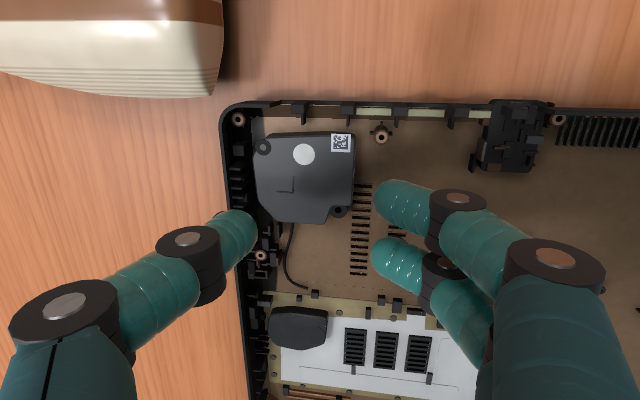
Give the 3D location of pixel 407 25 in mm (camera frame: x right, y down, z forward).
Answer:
(36, -71, 141)

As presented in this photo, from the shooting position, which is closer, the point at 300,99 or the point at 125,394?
the point at 125,394

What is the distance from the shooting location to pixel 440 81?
0.148 meters

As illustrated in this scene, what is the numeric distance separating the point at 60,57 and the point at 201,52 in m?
0.052

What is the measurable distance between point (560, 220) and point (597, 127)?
0.044 meters

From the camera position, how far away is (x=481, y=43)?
0.140m

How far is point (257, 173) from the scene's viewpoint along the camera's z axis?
16.2cm

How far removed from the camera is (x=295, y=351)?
215 millimetres

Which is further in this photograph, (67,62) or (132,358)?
(67,62)

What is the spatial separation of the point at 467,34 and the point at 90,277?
248 millimetres

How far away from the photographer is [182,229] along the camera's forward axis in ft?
0.358

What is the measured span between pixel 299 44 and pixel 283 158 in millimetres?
50

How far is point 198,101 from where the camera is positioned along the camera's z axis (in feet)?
0.540

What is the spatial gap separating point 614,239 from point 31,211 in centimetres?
31.2

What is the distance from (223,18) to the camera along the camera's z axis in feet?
0.488

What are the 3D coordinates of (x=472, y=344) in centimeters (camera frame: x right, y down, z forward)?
(3.9, 3.7, 8.9)

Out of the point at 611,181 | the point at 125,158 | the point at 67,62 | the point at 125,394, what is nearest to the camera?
the point at 125,394

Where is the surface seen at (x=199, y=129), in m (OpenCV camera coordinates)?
(-0.059, -0.035, 0.170)

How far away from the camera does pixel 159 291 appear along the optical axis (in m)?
0.087

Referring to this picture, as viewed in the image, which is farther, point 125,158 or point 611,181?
point 125,158

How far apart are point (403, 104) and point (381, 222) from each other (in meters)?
0.061

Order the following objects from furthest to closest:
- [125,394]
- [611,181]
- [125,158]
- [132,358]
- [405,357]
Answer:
[405,357], [125,158], [611,181], [132,358], [125,394]

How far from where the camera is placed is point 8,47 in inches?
5.00
